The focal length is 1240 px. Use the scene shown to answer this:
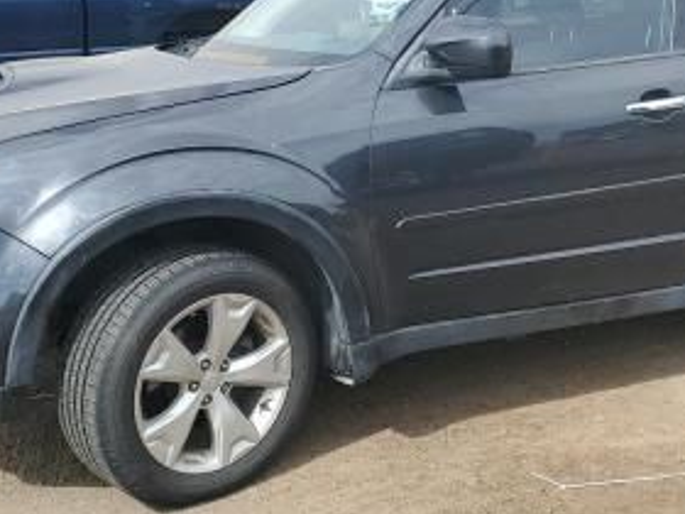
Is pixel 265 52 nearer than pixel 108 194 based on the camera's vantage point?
No

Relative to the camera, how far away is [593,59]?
4069 millimetres

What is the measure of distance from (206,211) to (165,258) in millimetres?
184

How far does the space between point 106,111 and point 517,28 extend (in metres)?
1.33

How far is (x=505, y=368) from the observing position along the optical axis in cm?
474

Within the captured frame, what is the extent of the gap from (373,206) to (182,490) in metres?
1.00

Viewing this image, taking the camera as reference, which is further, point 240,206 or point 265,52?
point 265,52

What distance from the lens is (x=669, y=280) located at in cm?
426

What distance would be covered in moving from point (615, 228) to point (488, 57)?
0.80 meters

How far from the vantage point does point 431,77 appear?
3.83 m

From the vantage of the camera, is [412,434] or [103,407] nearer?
[103,407]

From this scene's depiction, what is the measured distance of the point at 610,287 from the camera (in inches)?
164

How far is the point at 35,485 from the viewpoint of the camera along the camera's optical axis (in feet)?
13.0

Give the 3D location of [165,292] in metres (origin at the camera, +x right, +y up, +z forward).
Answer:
(-0.49, -0.10, 3.56)

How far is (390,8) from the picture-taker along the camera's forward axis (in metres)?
4.08

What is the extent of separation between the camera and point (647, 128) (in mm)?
4061

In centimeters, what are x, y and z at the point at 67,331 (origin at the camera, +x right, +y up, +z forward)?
(-79, -21, 370)

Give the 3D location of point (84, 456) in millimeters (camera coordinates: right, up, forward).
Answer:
(-726, -565, 3657)

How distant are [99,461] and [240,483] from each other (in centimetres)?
43

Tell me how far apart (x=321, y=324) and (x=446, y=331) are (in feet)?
1.33

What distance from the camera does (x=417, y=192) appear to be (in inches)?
151
